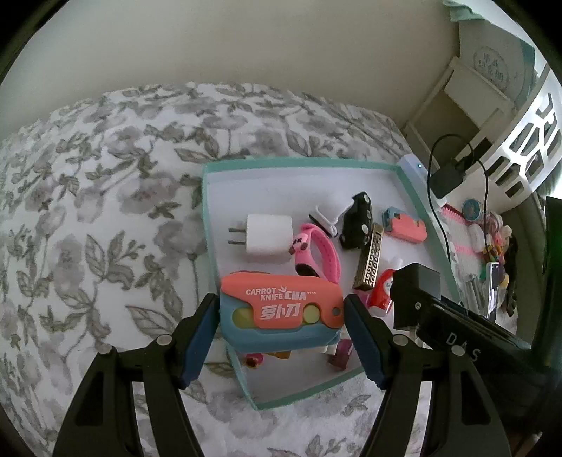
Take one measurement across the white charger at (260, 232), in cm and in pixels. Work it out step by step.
Real span ≈ 4.2 cm
Endpoints: (259, 260), (261, 214)
Span in the image = sqrt((261 - 259)^2 + (260 - 214)^2) = 46 px
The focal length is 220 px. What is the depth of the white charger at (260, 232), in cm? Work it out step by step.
Depth = focal length * real span / span in the image = 220 * 4.2 / 46 = 20.1 cm
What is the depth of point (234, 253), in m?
0.203
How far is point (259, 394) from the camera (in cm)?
15.5
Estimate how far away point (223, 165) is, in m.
0.214
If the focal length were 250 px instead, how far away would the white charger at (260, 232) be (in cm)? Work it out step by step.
Depth = focal length * real span / span in the image = 250 * 4.2 / 46 = 22.8 cm
